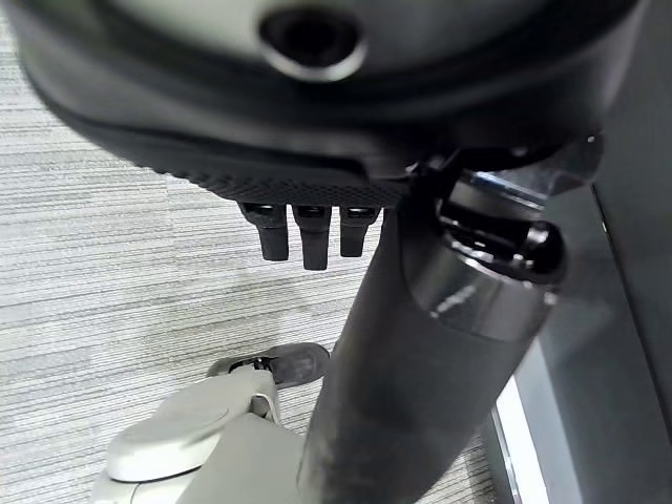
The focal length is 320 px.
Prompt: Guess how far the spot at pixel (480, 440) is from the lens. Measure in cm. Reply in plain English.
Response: The spot at pixel (480, 440) is at a depth of 59.5 centimetres.

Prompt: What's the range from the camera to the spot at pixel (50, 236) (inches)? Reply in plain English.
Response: In this image, the depth of the spot at pixel (50, 236) is roughly 18.7 inches.

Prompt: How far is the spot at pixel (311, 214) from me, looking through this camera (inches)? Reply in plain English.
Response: Measured from the camera, the spot at pixel (311, 214) is 4.9 inches away.

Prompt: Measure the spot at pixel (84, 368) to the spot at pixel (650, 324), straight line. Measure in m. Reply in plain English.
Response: Between the spot at pixel (84, 368) and the spot at pixel (650, 324), the distance is 0.912 metres.

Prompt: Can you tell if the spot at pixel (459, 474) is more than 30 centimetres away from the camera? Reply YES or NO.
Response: YES.

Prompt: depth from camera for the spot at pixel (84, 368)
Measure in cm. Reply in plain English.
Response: The camera is separated from the spot at pixel (84, 368) by 45.8 centimetres.

